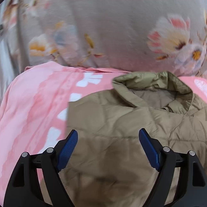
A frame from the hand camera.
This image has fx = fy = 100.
Operator: Going by depth from the camera, is the pink blanket at (33, 101) the nearer one relative to point (163, 34)?
Robot: no
Operator: Point (108, 150) further away than point (42, 135)?
Robot: no
Operator: I'd like the distance from the camera to the grey floral sheet at (115, 31). [cm] A rough figure will do.
Robot: 27 cm
Operator: Which lies at a shorter distance from the camera: point (187, 113) or point (102, 66)?
Robot: point (187, 113)
Operator: From where this photo was taken, how far away is point (98, 55) (cm)? A rough figure will do.
Robot: 39 cm
Operator: What's the camera's distance to point (179, 40) (cm)? A rough figure will do.
Robot: 22 cm
Operator: Tell me how far it is between the pink blanket at (33, 101) and point (98, 55). [cm] A rough figure will do.
Robot: 32 cm
Operator: Judging from the image, how far is point (179, 40) from the grey floral sheet at (115, 31) (cm)? A rough figure will do.
Robot: 24 cm
